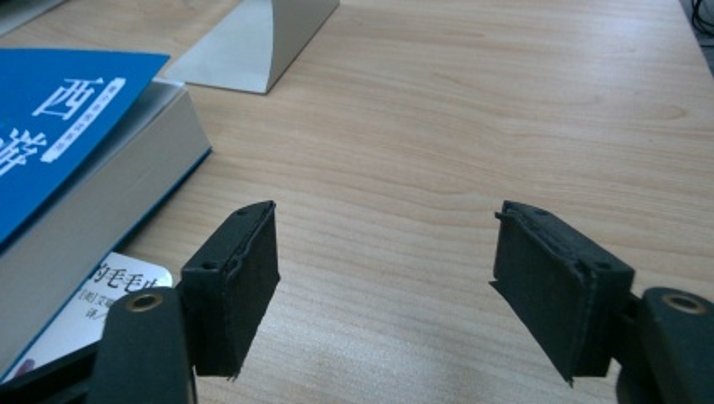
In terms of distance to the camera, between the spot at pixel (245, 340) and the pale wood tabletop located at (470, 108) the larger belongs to the pale wood tabletop located at (470, 108).
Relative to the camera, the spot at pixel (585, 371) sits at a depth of 6.8 centimeters.
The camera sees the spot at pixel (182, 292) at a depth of 6.6 centimeters.
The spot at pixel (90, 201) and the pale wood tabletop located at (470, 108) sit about 19.1 centimeters from each other.
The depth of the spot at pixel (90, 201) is 13.8 centimeters.
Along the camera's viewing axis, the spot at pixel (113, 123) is 14.0 centimeters out.
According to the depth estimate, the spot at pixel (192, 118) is 18.1 centimeters from the camera.
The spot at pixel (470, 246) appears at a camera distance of 15.6 centimeters.
